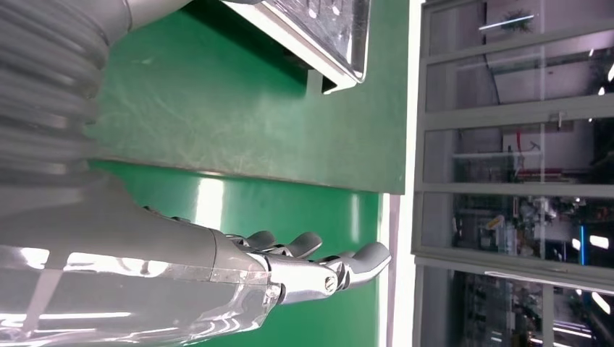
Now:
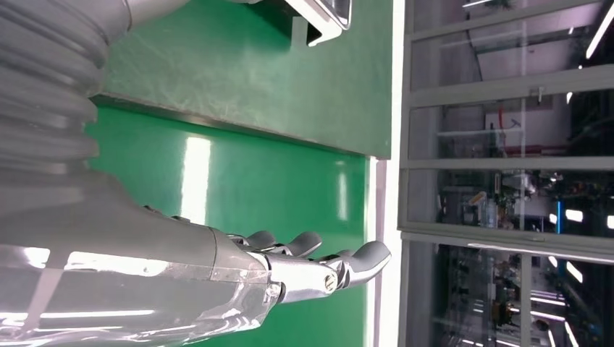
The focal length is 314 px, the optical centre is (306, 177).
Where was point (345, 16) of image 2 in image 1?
[360, 70]
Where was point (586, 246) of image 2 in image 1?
[609, 279]
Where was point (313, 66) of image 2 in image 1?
[328, 110]
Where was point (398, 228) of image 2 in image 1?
[412, 252]
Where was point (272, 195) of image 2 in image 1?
[284, 238]
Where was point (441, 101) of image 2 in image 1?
[456, 124]
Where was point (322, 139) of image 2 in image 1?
[335, 181]
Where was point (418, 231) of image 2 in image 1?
[432, 256]
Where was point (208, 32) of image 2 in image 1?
[226, 89]
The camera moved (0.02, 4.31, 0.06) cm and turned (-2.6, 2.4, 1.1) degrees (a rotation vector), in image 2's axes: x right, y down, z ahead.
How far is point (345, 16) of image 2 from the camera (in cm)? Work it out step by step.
Match in image 1: (360, 70)
Lens distortion: small
Without the rotation = (360, 70) rotated by (2.6, -2.4, -1.1) degrees = (345, 54)
Disparity in y = 54 - 16 = 38 px
Pixels from centre = 54 - 177 = -123 px
Depth = (focal length × move down - pixels from centre × move ahead) / disparity = (314 × 4.31 - (-123) × 0.06) / 38 = (1353.34 - (-7.38)) / 38 = 1360.72 / 38 = 35.8 cm
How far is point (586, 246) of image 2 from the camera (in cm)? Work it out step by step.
Match in image 1: (609, 279)
Lens distortion: small
Without the rotation = (609, 279) rotated by (2.6, -2.4, -1.1) degrees = (583, 255)
Disparity in y = 255 - 246 = 9 px, too small to triangulate
Depth ≈ 192.2 cm
